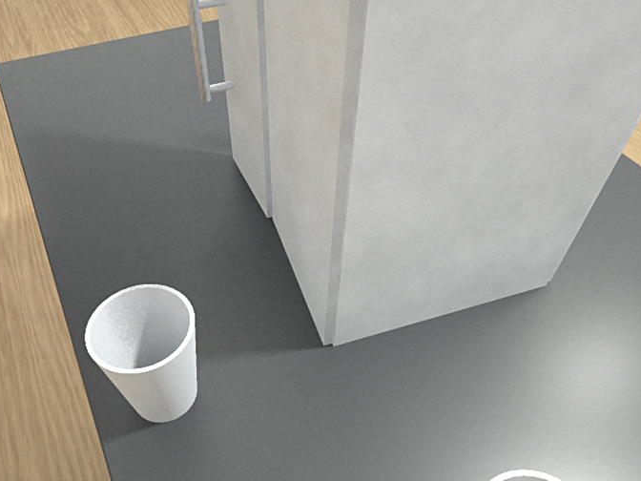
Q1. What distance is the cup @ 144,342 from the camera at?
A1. 44.1 cm

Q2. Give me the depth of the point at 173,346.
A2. 45.0 cm

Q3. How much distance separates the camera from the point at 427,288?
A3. 47.4 cm

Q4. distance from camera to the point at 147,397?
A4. 39.3 cm

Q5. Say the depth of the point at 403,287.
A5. 45.9 cm

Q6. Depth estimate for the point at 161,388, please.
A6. 38.8 cm

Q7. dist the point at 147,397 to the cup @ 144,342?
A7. 5.9 cm

